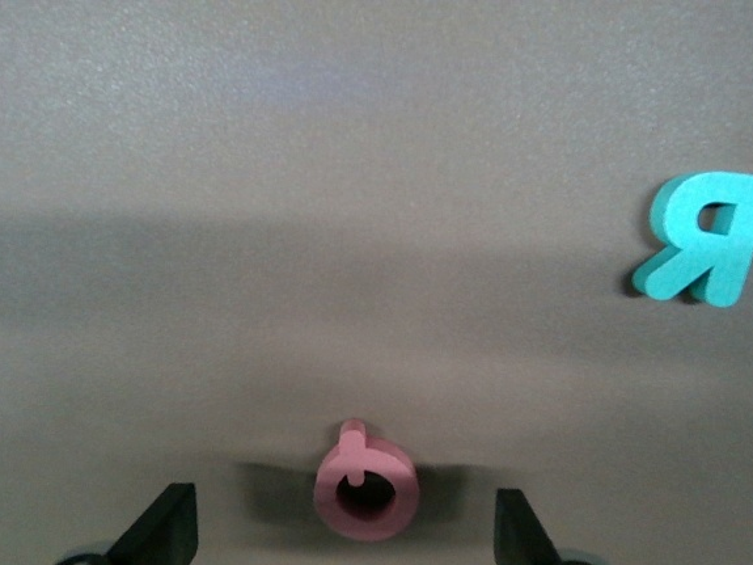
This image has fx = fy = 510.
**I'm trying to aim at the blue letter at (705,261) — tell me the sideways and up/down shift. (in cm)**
Right: 9.5 cm and up: 8.0 cm.

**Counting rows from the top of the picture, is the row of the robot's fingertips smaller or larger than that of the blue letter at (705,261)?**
Larger.

